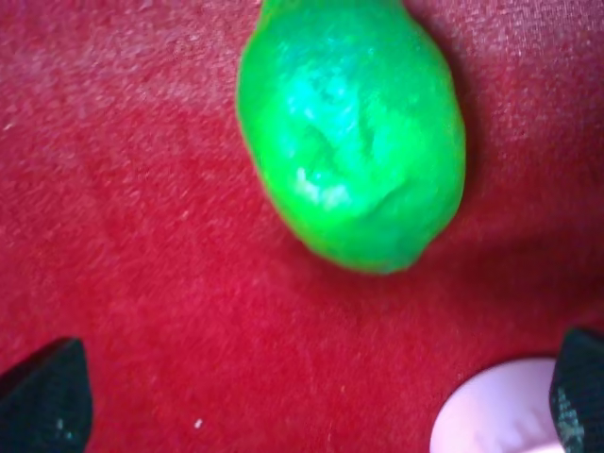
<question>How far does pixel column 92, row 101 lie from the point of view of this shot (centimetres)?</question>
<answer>Approx. 20.6cm</answer>
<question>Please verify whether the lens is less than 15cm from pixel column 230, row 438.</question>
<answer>No</answer>
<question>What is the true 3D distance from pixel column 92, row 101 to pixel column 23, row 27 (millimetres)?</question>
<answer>Approx. 32mm</answer>
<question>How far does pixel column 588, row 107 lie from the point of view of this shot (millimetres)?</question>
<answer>Approx. 199mm</answer>
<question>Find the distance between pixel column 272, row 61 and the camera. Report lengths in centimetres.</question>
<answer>Approx. 14.4cm</answer>
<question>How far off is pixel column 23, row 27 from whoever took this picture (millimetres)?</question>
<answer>Approx. 198mm</answer>
